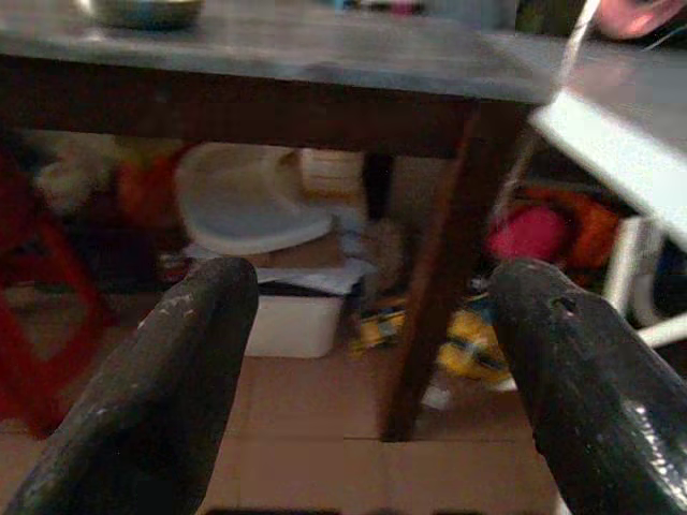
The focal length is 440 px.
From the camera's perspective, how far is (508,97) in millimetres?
421

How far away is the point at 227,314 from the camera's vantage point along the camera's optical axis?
80 millimetres

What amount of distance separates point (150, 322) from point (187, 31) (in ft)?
1.479

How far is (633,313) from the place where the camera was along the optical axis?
616 mm

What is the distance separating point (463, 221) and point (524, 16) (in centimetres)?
60.1

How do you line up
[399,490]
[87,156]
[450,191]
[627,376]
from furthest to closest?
[87,156], [399,490], [450,191], [627,376]

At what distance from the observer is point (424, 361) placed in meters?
0.693

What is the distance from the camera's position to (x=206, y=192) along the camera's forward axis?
0.912 metres

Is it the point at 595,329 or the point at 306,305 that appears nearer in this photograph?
the point at 595,329

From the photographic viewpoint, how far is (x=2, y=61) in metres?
0.373

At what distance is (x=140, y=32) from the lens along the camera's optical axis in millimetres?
410

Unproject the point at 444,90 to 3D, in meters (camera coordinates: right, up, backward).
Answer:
(0.091, 0.156, -0.411)

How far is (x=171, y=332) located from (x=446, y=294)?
550mm

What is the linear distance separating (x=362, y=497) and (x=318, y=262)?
0.429 meters

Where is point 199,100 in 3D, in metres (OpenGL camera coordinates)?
(-0.141, 0.148, -0.411)

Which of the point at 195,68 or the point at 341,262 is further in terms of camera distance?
the point at 341,262

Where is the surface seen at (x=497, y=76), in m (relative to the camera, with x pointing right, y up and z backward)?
(0.144, 0.174, -0.421)

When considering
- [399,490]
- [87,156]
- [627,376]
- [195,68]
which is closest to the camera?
[627,376]

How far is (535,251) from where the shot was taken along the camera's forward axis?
2.940 feet

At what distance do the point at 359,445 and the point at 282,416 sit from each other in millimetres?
156

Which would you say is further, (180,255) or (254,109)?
(180,255)

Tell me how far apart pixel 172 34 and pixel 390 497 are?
2.522 feet

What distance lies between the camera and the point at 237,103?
41.6 centimetres
